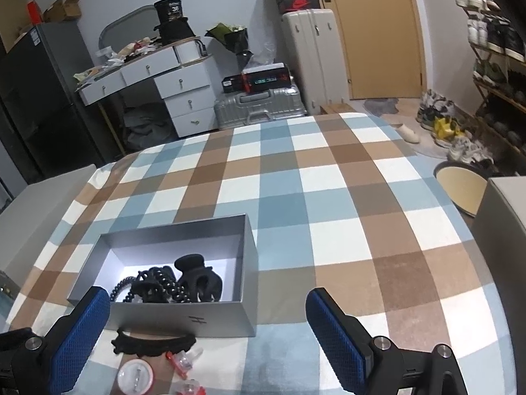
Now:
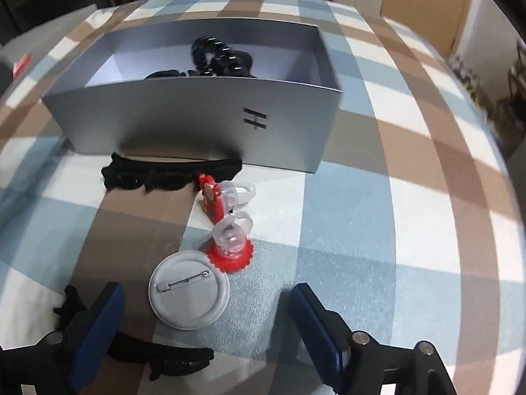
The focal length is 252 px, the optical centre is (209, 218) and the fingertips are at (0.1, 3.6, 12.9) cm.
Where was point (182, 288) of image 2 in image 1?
out of view
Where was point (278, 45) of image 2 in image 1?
[224, 234]
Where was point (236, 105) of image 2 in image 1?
[183, 315]
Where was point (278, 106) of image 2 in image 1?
[209, 314]
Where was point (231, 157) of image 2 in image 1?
[188, 336]
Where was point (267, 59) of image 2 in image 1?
[219, 246]
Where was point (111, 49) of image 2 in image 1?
[109, 245]
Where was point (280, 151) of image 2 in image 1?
[221, 331]
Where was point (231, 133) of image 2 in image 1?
[186, 325]
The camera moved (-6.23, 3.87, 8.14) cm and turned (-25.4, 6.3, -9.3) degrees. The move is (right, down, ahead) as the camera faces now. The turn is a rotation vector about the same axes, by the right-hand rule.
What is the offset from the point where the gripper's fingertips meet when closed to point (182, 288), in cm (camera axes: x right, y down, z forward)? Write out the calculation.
Match in image 1: out of view, so can't triangulate
Depth ≈ 12.5 cm
Right of the camera = (x - centre x) * depth / focal length = (182 - 209) * 12.5 / 252 = -1.3 cm
Down from the camera = (y - centre y) * depth / focal length = (288 - 218) * 12.5 / 252 = 3.5 cm
From the fingertips = (right, down, depth) - fingertips = (-1.3, 3.5, 12.5) - (0.1, 3.6, 12.9) = (-1.4, -0.1, -0.4) cm
Would the fingertips close on that exact spot? yes
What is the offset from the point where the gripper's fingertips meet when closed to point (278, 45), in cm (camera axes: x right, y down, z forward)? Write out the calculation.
Match in image 1: (224, 234)
Lens distortion: too large to triangulate
Depth ≈ 15.7 cm
Right of the camera ≈ 5.4 cm
Down from the camera ≈ -13.5 cm
From the fingertips = (right, down, depth) - fingertips = (5.4, -13.5, 15.7) - (0.1, 3.6, 12.9) = (5.3, -17.1, 2.8) cm
Would the fingertips close on that exact spot? no
